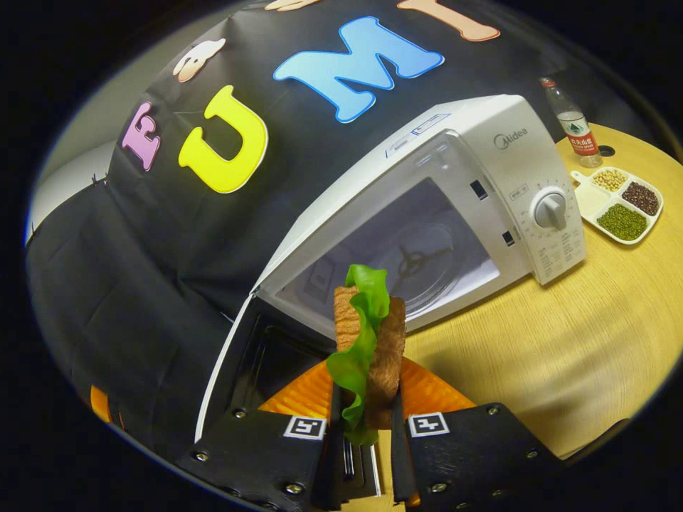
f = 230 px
The spot at pixel (461, 276) has a depth from the camera of twenty-eight centimetres.
The distance between the lens and the spot at pixel (292, 247) is twenty-five centimetres.
Of the spot at pixel (272, 330) and the spot at pixel (411, 103), the more remote from the camera is the spot at pixel (411, 103).
In the real scene, the spot at pixel (297, 291) and the spot at pixel (486, 385) are separated by twenty-nine centimetres, point to point.
Of the spot at pixel (297, 291) and the spot at pixel (531, 323), the one sitting further away is the spot at pixel (297, 291).
The picture puts the spot at pixel (486, 385) at a depth of eighteen centimetres.
